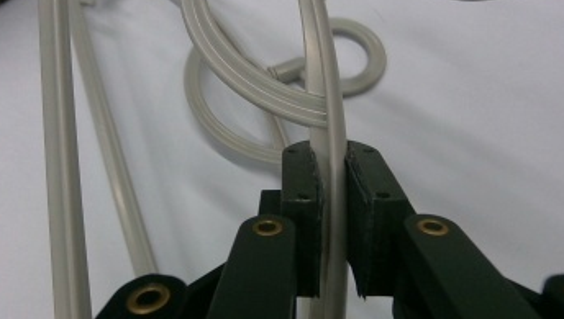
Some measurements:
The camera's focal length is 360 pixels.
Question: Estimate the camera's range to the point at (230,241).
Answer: 0.193 metres

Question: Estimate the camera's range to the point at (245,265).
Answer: 0.061 metres

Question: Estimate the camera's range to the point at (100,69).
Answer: 0.253 metres

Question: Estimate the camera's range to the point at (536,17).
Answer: 0.239 metres

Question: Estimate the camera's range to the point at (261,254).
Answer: 0.064 metres

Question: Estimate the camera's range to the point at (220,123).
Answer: 0.222 metres

